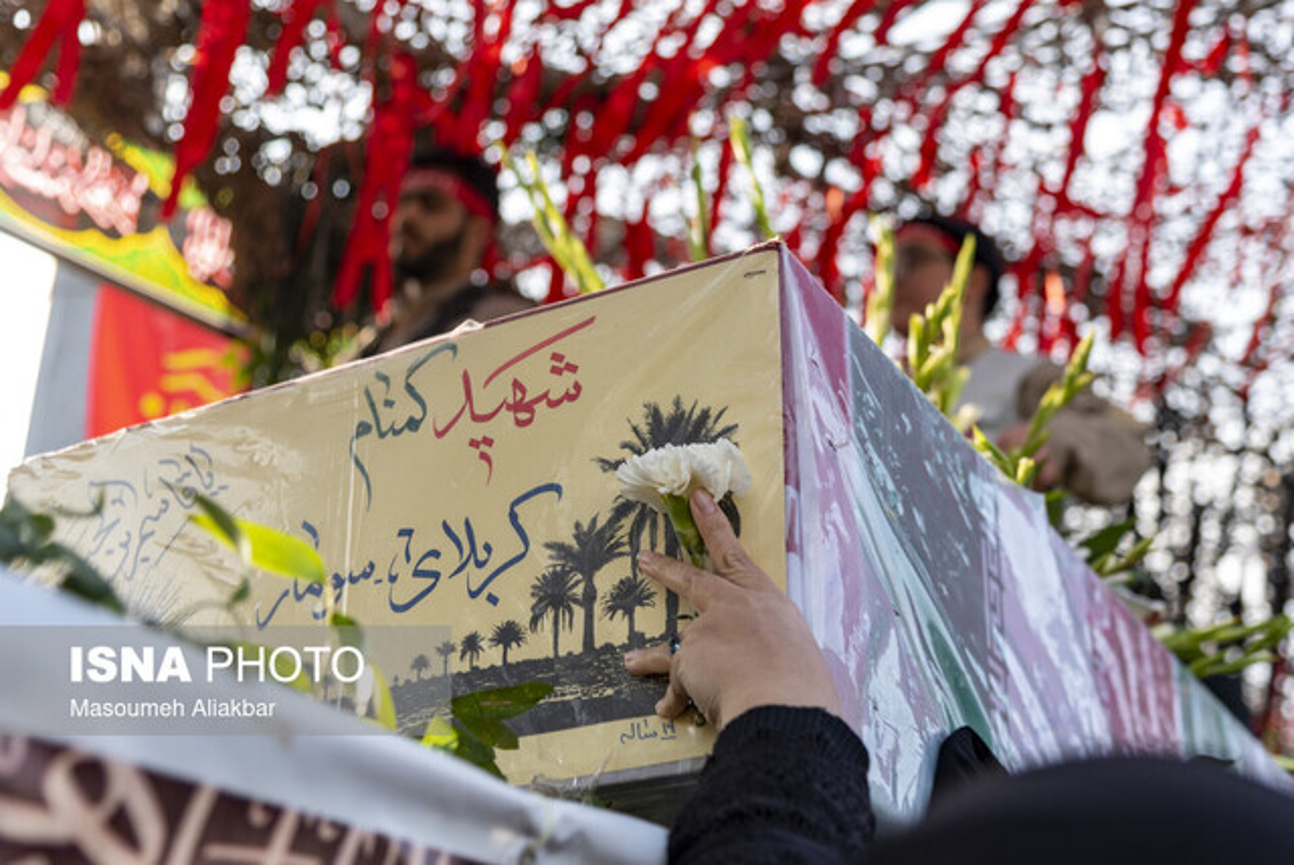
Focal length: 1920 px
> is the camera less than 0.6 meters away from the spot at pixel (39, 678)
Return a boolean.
False
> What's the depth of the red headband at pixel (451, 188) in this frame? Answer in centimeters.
Roughly 360.3 centimeters.
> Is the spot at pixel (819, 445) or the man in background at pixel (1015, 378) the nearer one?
It's the spot at pixel (819, 445).
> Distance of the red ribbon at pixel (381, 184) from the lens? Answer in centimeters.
Its depth is about 341.2 centimeters.
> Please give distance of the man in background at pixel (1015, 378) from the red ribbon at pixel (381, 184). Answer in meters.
About 1.159 meters apart.
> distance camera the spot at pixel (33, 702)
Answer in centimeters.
Around 134.4 centimeters.
